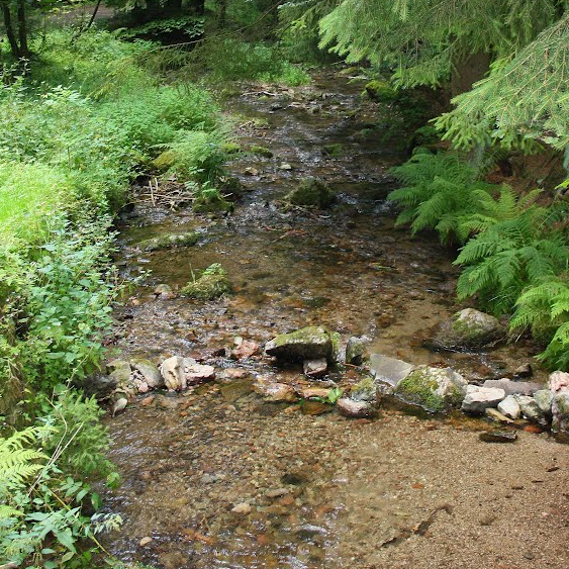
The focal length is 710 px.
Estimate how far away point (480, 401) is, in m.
6.082
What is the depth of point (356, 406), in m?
6.047
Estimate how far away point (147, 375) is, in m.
6.422
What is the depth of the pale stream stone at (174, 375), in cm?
639.5
